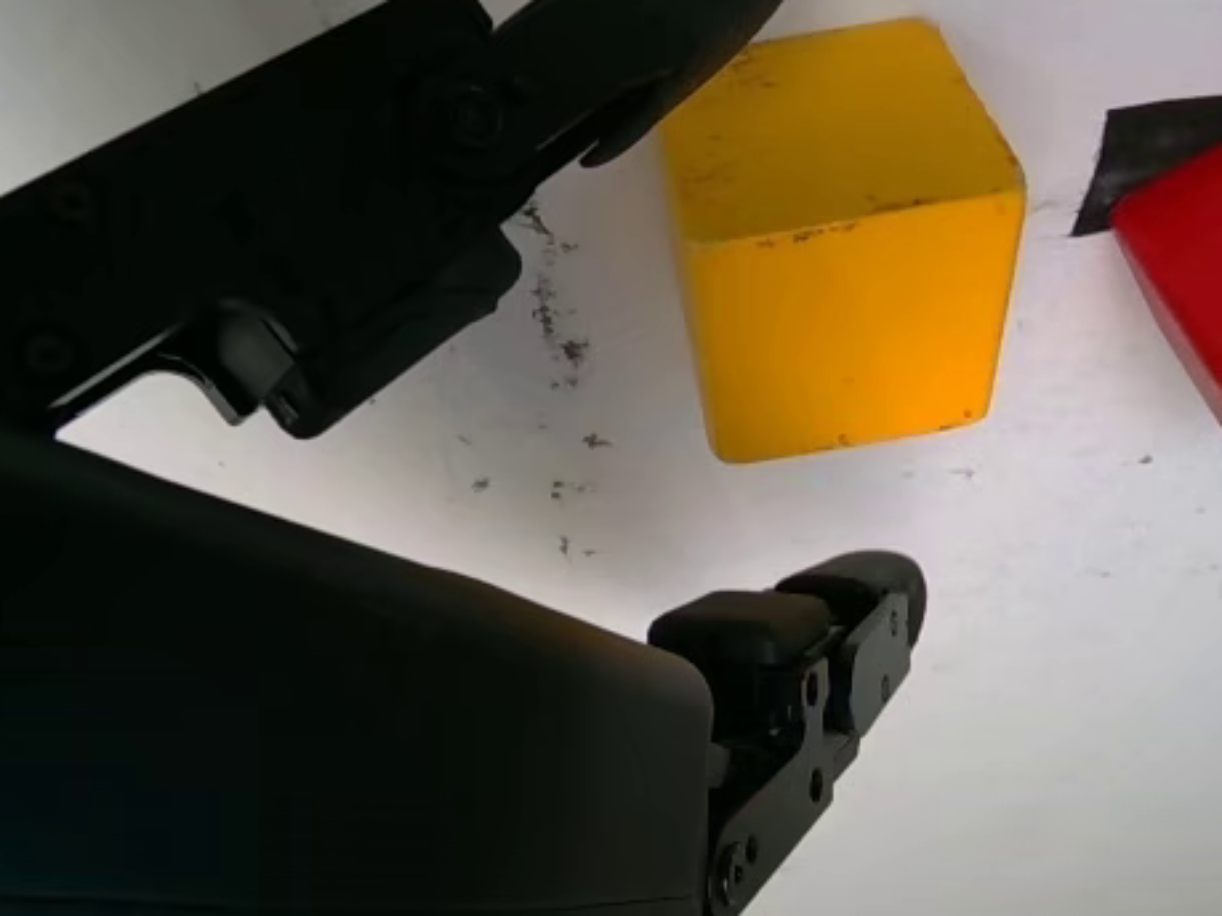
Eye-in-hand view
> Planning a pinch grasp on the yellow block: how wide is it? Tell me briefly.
About 46 mm, judging by the image.
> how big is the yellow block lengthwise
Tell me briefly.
65 mm.
